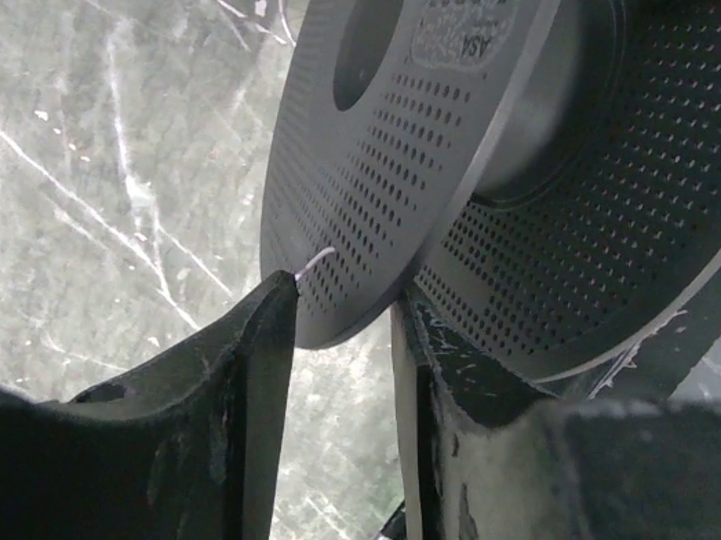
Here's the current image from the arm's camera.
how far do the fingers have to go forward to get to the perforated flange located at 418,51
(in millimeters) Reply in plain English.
The forward offset of the perforated flange located at 418,51 from the gripper's fingertips along the gripper's axis is 38 millimetres.
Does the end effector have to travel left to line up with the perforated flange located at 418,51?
No
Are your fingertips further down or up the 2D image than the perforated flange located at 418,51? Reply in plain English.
In the 2D image, the fingertips appear further down.
